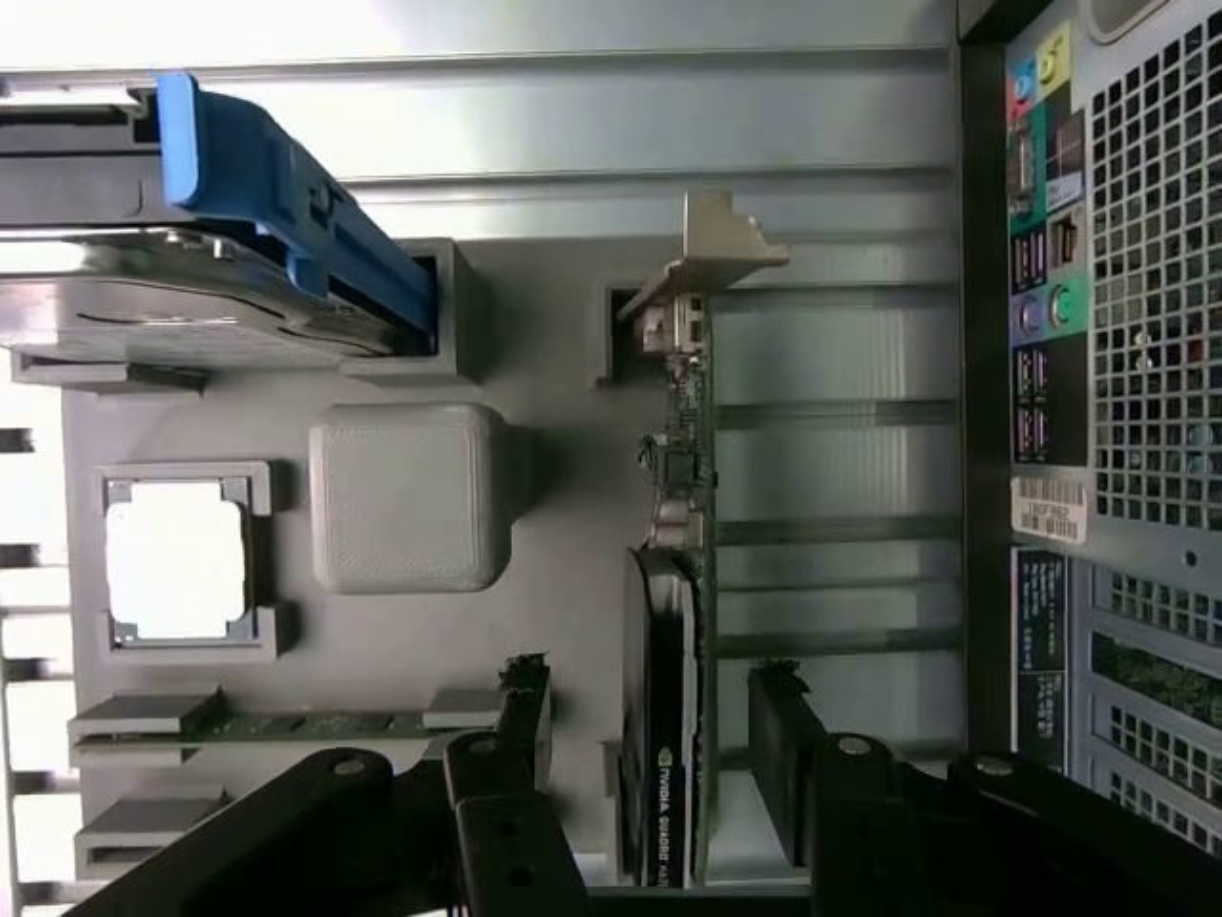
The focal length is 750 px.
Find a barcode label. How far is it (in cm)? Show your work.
Pixel: (1045, 507)
Edge pixels: (1050, 480), (1050, 539)
Apparent span = 539 - 480 = 59 px
Actual span ≈ 1.8 cm
Distance = focal length · actual span / apparent span = 750 · 1.8 / 59 = 22.9 cm
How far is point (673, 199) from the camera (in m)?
0.254
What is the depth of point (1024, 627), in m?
0.244
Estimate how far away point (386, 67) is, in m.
0.253
